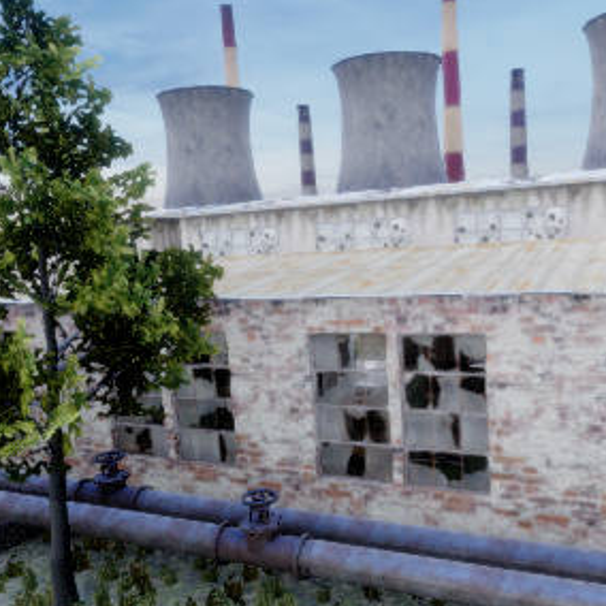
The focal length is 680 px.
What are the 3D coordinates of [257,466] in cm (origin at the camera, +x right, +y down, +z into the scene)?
(-100, 368, 1511)

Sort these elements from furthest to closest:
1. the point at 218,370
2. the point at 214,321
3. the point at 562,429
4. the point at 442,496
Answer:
the point at 218,370, the point at 214,321, the point at 442,496, the point at 562,429

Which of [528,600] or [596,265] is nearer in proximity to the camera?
[528,600]

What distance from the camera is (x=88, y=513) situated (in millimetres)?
13136

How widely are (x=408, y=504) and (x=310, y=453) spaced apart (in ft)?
7.68

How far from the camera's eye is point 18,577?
13.4 m

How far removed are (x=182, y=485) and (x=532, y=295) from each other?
9.30 m

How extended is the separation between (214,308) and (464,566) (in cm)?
785

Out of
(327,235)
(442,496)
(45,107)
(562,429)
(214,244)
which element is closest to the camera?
(45,107)

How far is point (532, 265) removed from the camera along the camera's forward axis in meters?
14.1

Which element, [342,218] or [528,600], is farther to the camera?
[342,218]

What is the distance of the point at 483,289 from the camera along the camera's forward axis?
40.8 feet

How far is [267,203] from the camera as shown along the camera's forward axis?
42324mm

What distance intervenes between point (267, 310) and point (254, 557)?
5.24 metres

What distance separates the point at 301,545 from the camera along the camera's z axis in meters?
10.9

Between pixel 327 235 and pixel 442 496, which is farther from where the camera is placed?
pixel 327 235

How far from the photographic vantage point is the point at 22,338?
30.6 ft

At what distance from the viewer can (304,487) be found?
14594 mm

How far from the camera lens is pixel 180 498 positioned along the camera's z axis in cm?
1344

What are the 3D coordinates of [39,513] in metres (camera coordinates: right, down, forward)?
(-5.22, 4.23, 13.65)

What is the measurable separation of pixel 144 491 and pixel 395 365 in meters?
5.75

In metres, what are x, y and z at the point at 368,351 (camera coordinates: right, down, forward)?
(3.41, 2.57, 34.95)

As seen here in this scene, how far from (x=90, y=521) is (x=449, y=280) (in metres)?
8.39
